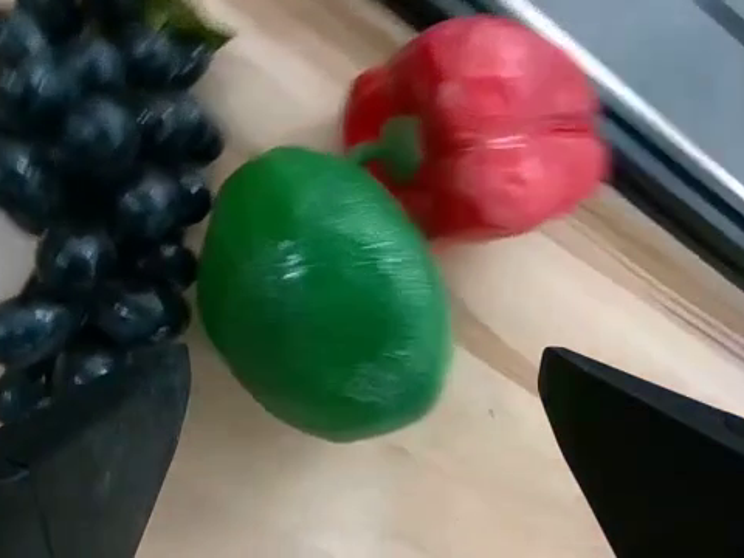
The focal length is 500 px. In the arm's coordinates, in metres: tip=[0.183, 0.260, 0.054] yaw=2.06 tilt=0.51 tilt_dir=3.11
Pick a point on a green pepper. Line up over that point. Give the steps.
Green pepper: pixel (326, 312)
Going straight down, the gripper lands at: (354, 365)
Error right in the image ≈ -0.007 m
Error up in the image ≈ 0.013 m
Image right, in the arm's axes = (cos(yaw), sin(yaw)) = (cos(2.06), sin(2.06)) = (-0.470, 0.883)
Image up, in the arm's axes = (-sin(yaw), cos(yaw)) = (-0.883, -0.470)
Move = error right × image right + error up × image up = -0.007 × (-0.470, 0.883) + 0.013 × (-0.883, -0.470) = (-0.008, -0.012) m
New position = tip + move = (0.183, 0.260) + (-0.008, -0.012) = (0.175, 0.248) m
Length of the move = √((-0.008)² + (-0.012)²) = 0.014 m
Lined up before moving (within 0.02 m)? 0.014 < 0.02, so yes
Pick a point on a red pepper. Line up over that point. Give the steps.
Red pepper: pixel (482, 120)
Going straight down, the gripper lands at: (354, 365)
Error right in the image ≈ 0.044 m
Error up in the image ≈ 0.072 m
Image right, in the arm's axes = (cos(yaw), sin(yaw)) = (cos(2.06), sin(2.06)) = (-0.470, 0.883)
Image up, in the arm's axes = (-sin(yaw), cos(yaw)) = (-0.883, -0.470)
Move = error right × image right + error up × image up = 0.044 × (-0.470, 0.883) + 0.072 × (-0.883, -0.470) = (-0.084, 0.005) m
New position = tip + move = (0.183, 0.260) + (-0.084, 0.005) = (0.099, 0.265) m
Length of the move = √((-0.084)² + 0.005²) = 0.084 m
Lined up before moving (within 0.02 m)? 0.084 ≥ 0.02, so no
